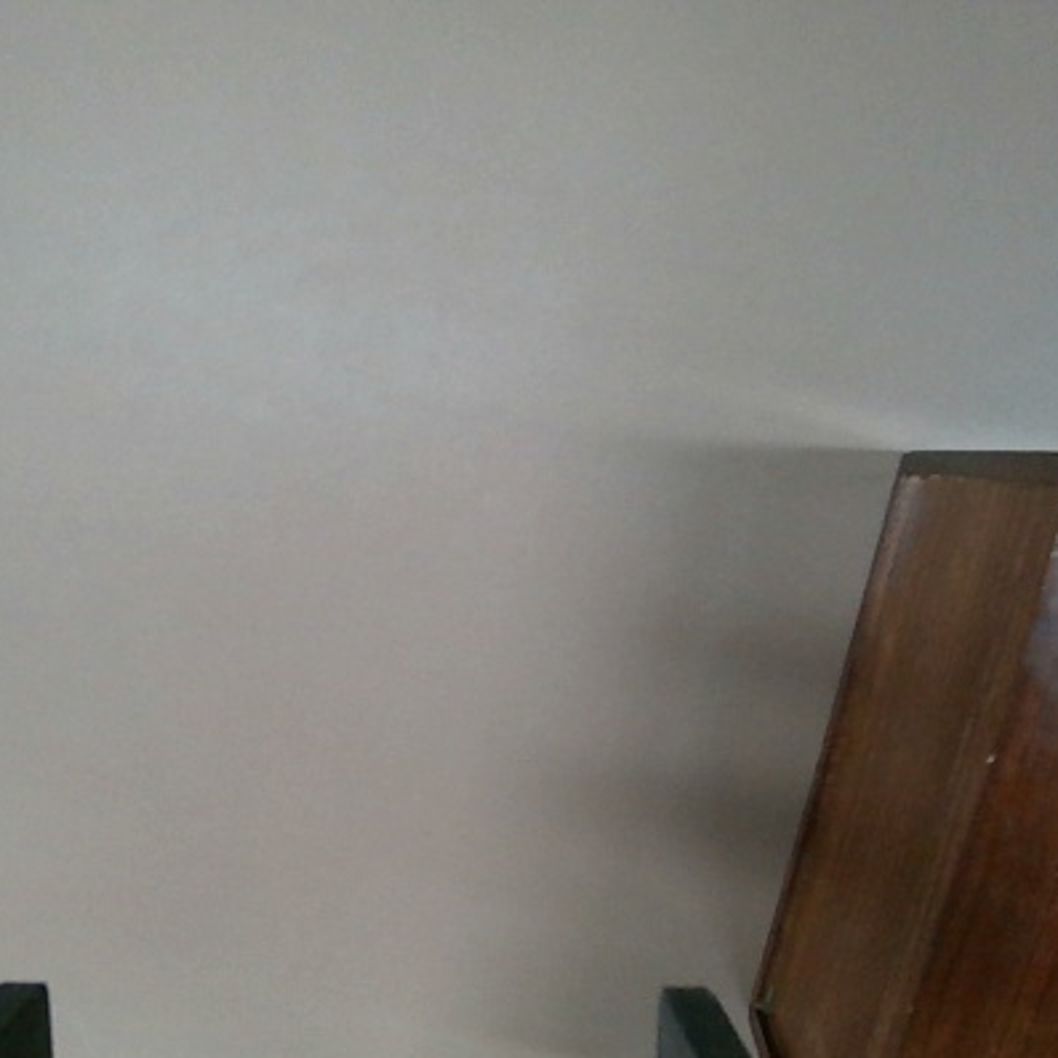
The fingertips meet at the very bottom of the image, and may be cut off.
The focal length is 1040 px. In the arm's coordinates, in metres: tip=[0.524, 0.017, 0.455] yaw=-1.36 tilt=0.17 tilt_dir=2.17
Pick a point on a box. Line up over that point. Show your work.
Box: pixel (1008, 880)
Going straight down, the gripper lands at: (523, 637)
Gap right in the picture: about 0.195 m
Gap up in the picture: about -0.063 m
Picture right, in the arm's axes = (cos(yaw), sin(yaw)) = (cos(-1.36), sin(-1.36)) = (0.209, -0.978)
Picture up, in the arm's axes = (-sin(yaw), cos(yaw)) = (0.978, 0.209)
Move = gap right * picture right + gap up * picture up = 0.195 * (0.209, -0.978) + (-0.063) * (0.978, 0.209) = (-0.021, -0.204) m
New position = tip + move = (0.524, 0.017) + (-0.021, -0.204) = (0.503, -0.187) m
Length of the move = sqrt((-0.021)^2 + (-0.204)^2) = 0.205 m
Lined up to begin with (within 0.02 m)? 0.205 >= 0.02, so no
